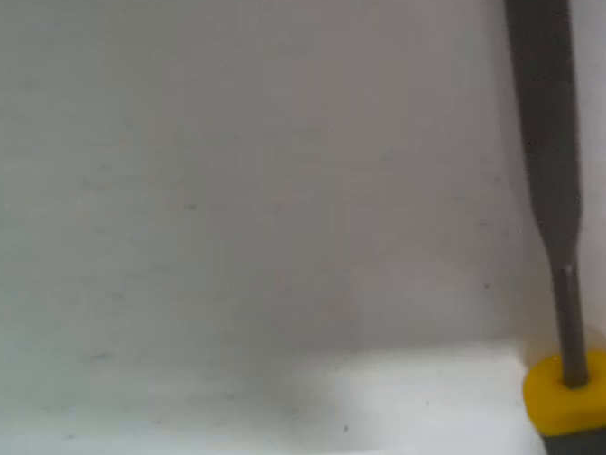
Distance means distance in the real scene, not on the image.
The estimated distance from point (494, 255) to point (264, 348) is 39 millimeters.
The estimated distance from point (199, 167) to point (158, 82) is 11 millimeters.
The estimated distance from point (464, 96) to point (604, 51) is 18 millimeters.
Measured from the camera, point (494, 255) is 84 millimeters away.
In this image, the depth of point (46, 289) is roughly 102 millimeters.
